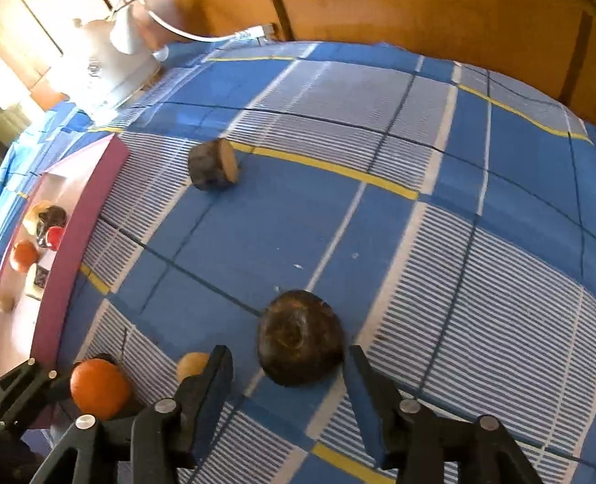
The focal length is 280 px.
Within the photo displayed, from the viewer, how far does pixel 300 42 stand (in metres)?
0.31

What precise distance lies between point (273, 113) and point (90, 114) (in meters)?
0.35

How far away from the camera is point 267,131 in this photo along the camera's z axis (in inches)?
8.89

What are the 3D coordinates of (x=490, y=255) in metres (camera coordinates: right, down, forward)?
(0.115, 0.005, 0.140)

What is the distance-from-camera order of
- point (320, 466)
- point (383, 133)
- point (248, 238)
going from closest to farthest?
point (320, 466) < point (248, 238) < point (383, 133)

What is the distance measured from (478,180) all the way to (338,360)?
0.501 ft

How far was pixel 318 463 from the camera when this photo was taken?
106mm

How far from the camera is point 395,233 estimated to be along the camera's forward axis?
0.16m

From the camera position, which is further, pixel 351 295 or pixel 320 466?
pixel 351 295

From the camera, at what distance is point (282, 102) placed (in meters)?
0.24

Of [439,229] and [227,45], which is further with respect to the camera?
[227,45]

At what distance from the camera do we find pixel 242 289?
162mm

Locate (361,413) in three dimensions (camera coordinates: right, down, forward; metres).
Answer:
(0.023, 0.058, 0.081)

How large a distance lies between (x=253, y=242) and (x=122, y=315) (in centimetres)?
11.1

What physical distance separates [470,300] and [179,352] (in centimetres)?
17.2

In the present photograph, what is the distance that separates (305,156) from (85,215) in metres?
0.20

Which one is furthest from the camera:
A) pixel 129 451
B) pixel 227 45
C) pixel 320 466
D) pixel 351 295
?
pixel 227 45

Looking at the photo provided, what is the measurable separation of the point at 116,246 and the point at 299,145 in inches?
6.78

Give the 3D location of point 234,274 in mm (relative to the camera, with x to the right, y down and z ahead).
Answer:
(-39, 20, 168)

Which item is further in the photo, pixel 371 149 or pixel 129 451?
pixel 371 149

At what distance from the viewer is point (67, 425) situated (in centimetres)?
13.0

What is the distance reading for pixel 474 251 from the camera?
144 millimetres

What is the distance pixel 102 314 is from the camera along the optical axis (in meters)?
0.17
